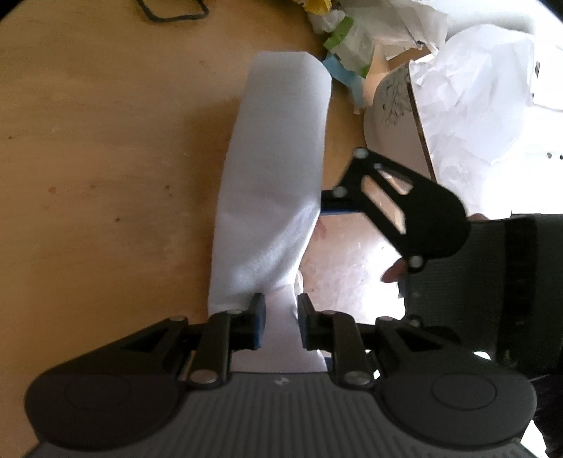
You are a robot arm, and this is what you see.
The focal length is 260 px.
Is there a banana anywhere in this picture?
No, there isn't a banana in view.
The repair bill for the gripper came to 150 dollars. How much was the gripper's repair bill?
150 dollars.
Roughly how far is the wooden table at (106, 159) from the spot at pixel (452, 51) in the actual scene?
0.352 m.
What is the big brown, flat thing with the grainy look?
It is a wooden tabletop.
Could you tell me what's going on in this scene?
Black gripper jaws are at a long, white, slightly curved object lying on a wooden surface. Another black gripper reaches in from the right, also near the white object. A container with crumpled white plastic and some other crumpled material sits toward the upper right.
